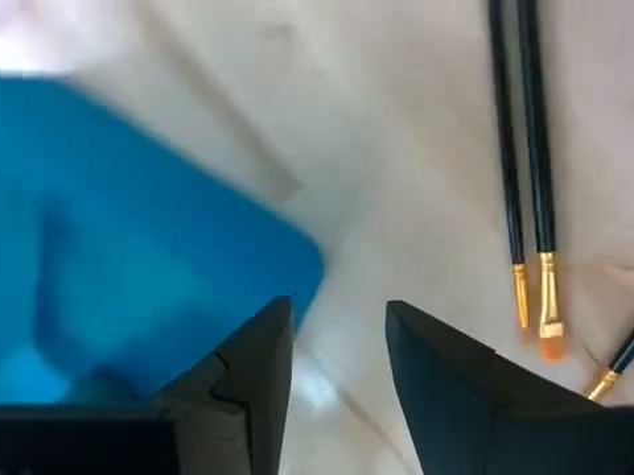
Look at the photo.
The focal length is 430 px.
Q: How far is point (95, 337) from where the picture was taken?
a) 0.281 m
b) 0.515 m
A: a)
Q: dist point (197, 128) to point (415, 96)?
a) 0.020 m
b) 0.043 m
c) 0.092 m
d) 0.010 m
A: c)
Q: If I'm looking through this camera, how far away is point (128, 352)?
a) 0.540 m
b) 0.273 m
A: b)
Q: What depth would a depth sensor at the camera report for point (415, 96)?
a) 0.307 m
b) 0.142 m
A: b)
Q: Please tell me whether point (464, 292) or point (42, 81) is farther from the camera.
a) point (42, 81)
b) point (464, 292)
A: a)
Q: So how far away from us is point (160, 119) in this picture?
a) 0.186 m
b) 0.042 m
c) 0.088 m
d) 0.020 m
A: a)
